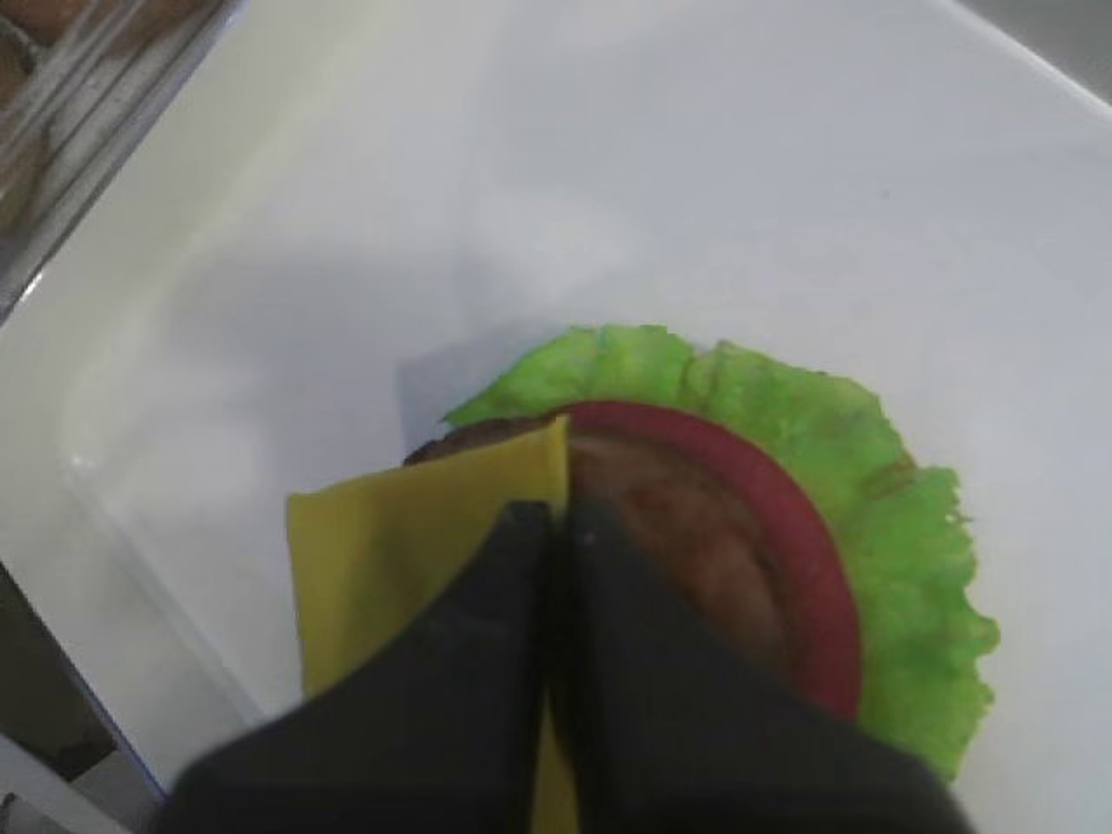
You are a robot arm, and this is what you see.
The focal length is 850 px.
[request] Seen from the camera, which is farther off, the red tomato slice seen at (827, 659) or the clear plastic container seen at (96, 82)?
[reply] The clear plastic container.
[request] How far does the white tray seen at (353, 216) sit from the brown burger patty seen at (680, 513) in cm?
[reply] 12.5 cm.
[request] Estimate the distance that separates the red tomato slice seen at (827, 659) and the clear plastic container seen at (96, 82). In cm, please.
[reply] 23.3 cm.
